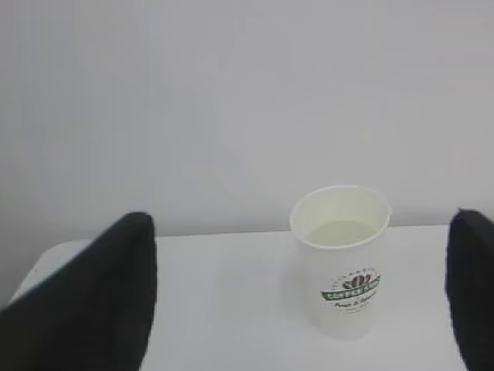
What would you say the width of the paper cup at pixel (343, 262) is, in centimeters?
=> 7.4 cm
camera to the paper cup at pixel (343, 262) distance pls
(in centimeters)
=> 44.3 cm
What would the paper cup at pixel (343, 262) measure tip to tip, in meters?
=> 0.129 m
